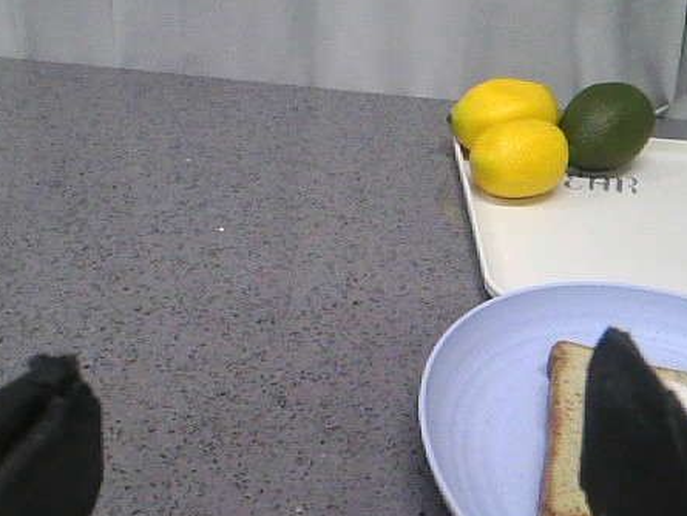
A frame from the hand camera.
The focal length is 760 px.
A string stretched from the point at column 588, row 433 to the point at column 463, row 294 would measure 34.3 centimetres.
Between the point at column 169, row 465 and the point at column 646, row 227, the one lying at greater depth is the point at column 646, row 227.
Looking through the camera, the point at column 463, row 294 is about 44.6 centimetres away.
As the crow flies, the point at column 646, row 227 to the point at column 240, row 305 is 29.5 centimetres.
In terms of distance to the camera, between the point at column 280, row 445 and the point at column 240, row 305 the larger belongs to the point at column 240, row 305.
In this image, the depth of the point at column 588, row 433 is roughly 10.5 centimetres.
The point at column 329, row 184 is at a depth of 55.4 centimetres.
